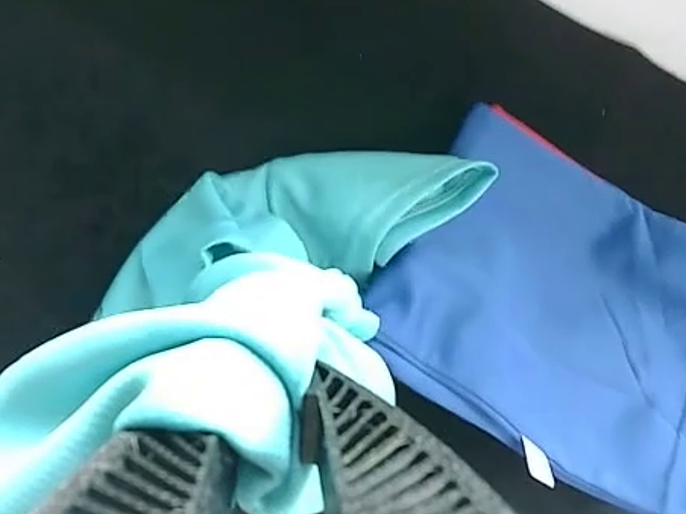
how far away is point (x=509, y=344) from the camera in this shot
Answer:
32.1 centimeters.
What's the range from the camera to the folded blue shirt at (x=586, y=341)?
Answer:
33.8 centimeters.
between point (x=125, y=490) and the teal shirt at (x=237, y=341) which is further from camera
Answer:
The teal shirt at (x=237, y=341).
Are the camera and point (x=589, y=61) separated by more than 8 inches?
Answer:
Yep.
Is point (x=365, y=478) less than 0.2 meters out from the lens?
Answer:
Yep.
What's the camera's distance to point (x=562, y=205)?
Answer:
36.3 centimeters.
